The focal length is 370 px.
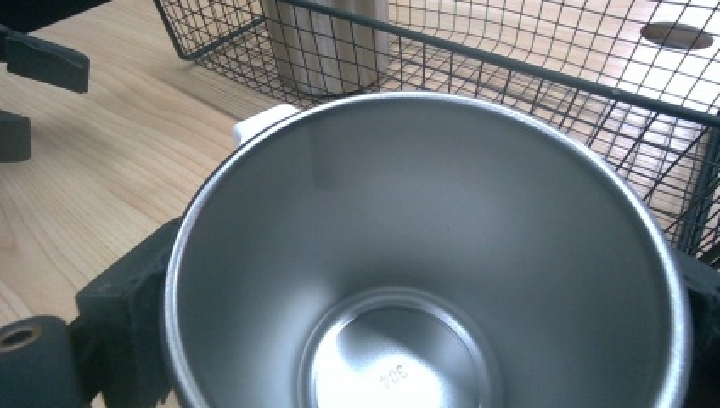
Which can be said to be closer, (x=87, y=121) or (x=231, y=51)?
(x=87, y=121)

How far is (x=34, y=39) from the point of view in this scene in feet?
0.703

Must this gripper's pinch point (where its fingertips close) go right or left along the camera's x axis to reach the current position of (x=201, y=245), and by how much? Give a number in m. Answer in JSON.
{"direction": "left", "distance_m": 0.040}

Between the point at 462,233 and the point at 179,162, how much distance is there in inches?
7.97

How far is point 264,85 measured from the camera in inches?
11.53

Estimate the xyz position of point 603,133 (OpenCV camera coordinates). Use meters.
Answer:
(0.151, -0.043, 0.227)

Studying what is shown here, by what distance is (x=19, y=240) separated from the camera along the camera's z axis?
204 millimetres

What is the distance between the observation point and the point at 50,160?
250mm

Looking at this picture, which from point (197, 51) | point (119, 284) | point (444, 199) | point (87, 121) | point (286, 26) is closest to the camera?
point (119, 284)

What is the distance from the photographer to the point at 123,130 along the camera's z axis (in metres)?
0.268

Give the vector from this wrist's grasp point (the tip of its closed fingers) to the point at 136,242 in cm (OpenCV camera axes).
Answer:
(-12.9, 1.4, 8.5)

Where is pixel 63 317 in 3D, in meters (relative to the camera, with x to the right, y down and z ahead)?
(-0.138, 0.053, 0.171)

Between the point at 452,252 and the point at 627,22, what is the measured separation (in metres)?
0.347

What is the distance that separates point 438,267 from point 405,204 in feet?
0.079

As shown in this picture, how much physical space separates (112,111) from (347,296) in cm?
27.0

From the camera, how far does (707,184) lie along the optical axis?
190 millimetres

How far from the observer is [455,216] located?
0.100 metres

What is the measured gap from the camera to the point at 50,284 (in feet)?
0.602

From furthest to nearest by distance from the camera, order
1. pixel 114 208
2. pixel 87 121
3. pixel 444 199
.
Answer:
pixel 87 121, pixel 114 208, pixel 444 199

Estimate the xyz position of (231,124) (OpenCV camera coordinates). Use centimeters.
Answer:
(-9.0, -5.6, 26.1)

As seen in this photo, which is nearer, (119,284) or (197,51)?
(119,284)

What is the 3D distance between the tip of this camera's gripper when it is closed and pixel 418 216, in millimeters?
12

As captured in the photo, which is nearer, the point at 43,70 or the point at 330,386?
the point at 330,386

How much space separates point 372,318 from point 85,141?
0.258m

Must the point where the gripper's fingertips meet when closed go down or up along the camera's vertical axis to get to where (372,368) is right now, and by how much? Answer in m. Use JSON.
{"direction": "down", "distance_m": 0.041}

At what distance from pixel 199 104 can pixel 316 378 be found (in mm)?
242

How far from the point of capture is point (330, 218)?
0.101 meters
